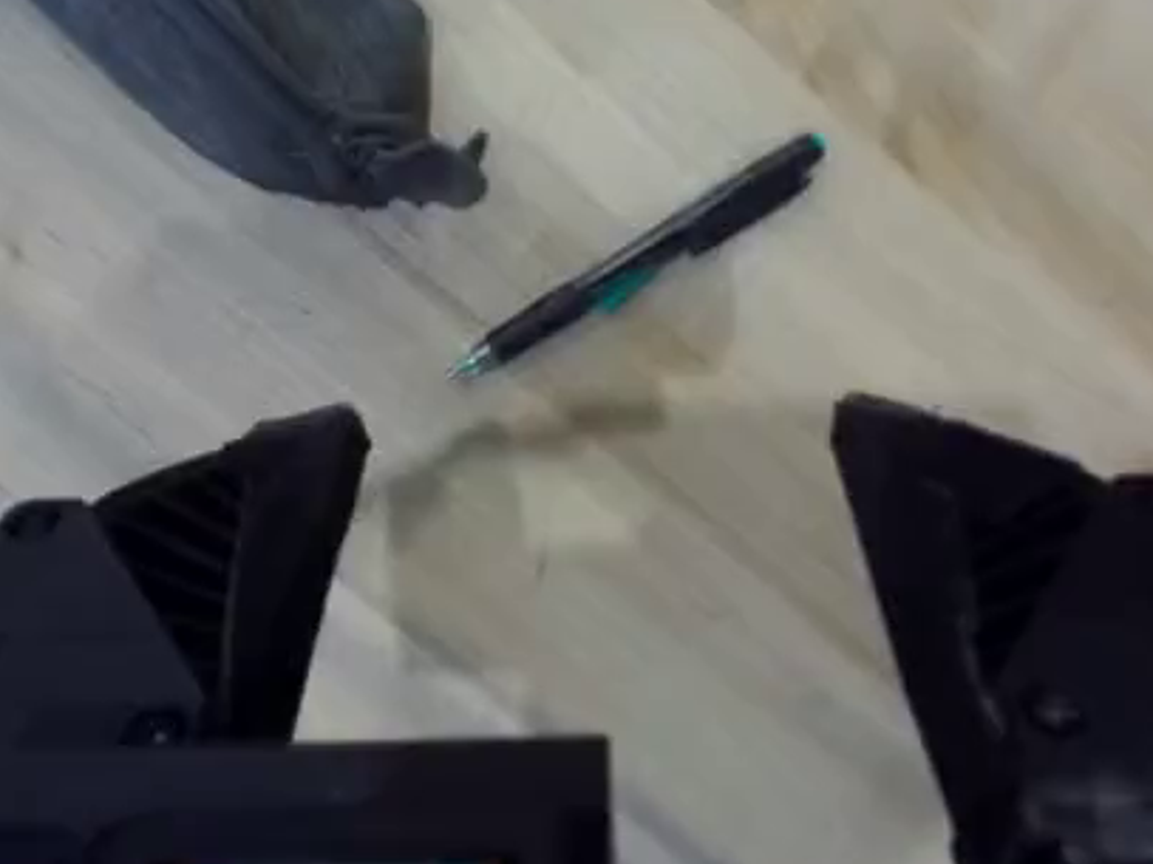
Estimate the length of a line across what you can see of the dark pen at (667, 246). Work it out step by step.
Physical size ≈ 14.1 cm
Edge pixels: (465, 376), (826, 146)
Size in the image = √((826 − 465)² + (376 − 146)²) = 428 px
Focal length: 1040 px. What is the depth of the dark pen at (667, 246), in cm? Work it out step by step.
Distance = focal length × physical size / size in the image = 1040 × 14.1 / 428 = 34.3 cm
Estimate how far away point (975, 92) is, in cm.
35.1
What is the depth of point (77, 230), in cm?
34.1
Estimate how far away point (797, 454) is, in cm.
34.8
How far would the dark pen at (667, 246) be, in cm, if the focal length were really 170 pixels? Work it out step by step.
Distance = focal length × physical size / size in the image = 170 × 14.1 / 428 = 5.6 cm
